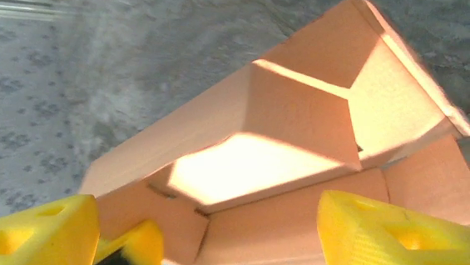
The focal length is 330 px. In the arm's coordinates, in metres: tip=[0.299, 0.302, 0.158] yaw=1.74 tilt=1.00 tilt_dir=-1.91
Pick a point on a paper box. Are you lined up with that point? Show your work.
Paper box: at (230, 173)
Going straight down, the gripper lands at: (384, 153)
Offset right in the image: about -0.081 m
Offset up in the image: about -0.023 m
Image right, in the arm's axes = (cos(yaw), sin(yaw)) = (cos(1.74), sin(1.74)) = (-0.168, 0.986)
Image up, in the arm's axes = (-sin(yaw), cos(yaw)) = (-0.986, -0.168)
Move = offset right * image right + offset up * image up = -0.081 * (-0.168, 0.986) + (-0.023) * (-0.986, -0.168) = (0.036, -0.076) m
New position = tip + move = (0.299, 0.302) + (0.036, -0.076) = (0.335, 0.226) m
Distance to move = sqrt(0.036^2 + (-0.076)^2) = 0.084 m
Lined up (within 0.02 m)? 0.084 >= 0.02, so no
